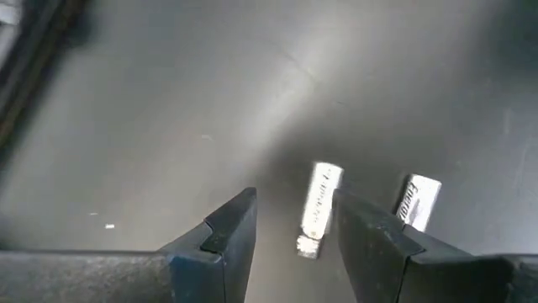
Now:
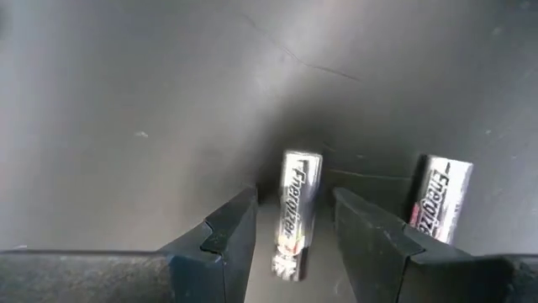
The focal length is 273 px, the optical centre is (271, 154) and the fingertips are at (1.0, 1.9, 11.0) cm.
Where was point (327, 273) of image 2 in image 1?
[337, 257]
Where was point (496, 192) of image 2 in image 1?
[458, 208]
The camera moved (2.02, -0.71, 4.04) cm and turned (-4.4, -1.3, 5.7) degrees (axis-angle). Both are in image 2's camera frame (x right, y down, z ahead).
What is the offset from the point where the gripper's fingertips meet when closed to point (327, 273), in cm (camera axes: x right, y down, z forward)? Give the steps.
In image 1: (337, 257)
Lens distortion: small
Without the rotation = (337, 257) rotated by (4.4, 1.3, -5.7) degrees = (351, 227)
Disparity in y = 227 - 273 = -46 px
Pixels from centre = 227 - 154 = 73 px
Depth = (focal length × move down - pixels from centre × move ahead) / disparity = (273 × (-0.71) - 73 × 4.04) / (-46) = (-193.83 - 294.92) / (-46) = -488.75 / (-46) = 10.6 cm
Right of the camera = (x - centre x) × depth / focal length = (327 - 271) × 10.6 / 273 = 2.2 cm
Down from the camera = (y - centre y) × depth / focal length = (273 - 154) × 10.6 / 273 = 4.6 cm
From the fingertips = (right, down, depth) - fingertips = (2.2, 4.6, 10.6) - (1.0, 1.9, 11.0) = (1.2, 2.7, -0.4) cm
Would closing now pinch that exact spot? no
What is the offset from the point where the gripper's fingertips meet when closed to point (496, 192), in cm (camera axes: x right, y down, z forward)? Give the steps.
In image 1: (458, 208)
Lens distortion: small
Without the rotation = (458, 208) rotated by (4.4, 1.3, -5.7) degrees = (469, 168)
Disparity in x = 469 - 496 = -27 px
Pixels from centre = 469 - 271 = 198 px
Depth = (focal length × move right - pixels from centre × move ahead) / disparity = (273 × 2.02 - 198 × 4.04) / (-27) = (551.46 - 799.92) / (-27) = -248.46 / (-27) = 9.2 cm
Right of the camera = (x - centre x) × depth / focal length = (496 - 271) × 9.2 / 273 = 7.6 cm
Down from the camera = (y - centre y) × depth / focal length = (192 - 154) × 9.2 / 273 = 1.3 cm
From the fingertips = (right, down, depth) - fingertips = (7.6, 1.3, 9.2) - (1.0, 1.9, 11.0) = (6.6, -0.6, -1.8) cm
Would closing now pinch that exact spot? no
